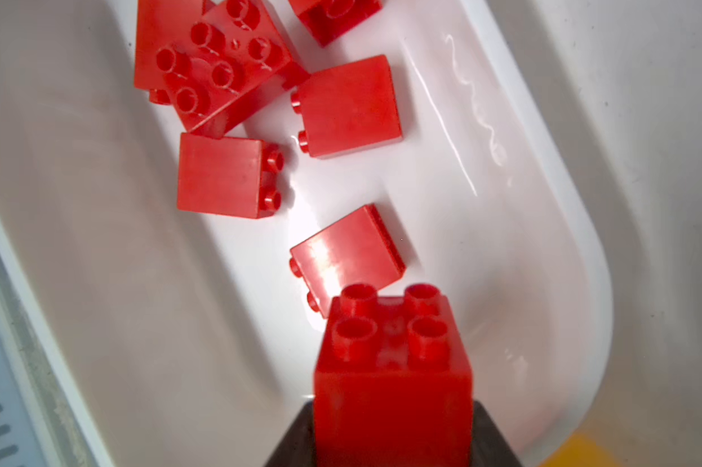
how should the end effector move to reach the held brick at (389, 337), relative to itself
Answer in cm.
0.1 cm to the right, 2.4 cm up, 0.2 cm forward

